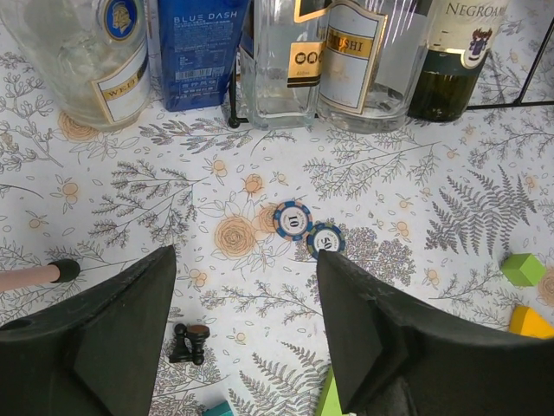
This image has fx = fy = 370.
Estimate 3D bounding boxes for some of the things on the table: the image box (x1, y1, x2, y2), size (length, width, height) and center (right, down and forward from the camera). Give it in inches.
black chess piece: [185, 325, 210, 366], [1.3, 0.7, 0.7], [-2.7, 4.7, 12.7] in
green block: [500, 253, 546, 286], [1.2, 1.1, 1.0], [10.3, 2.6, 16.4] in

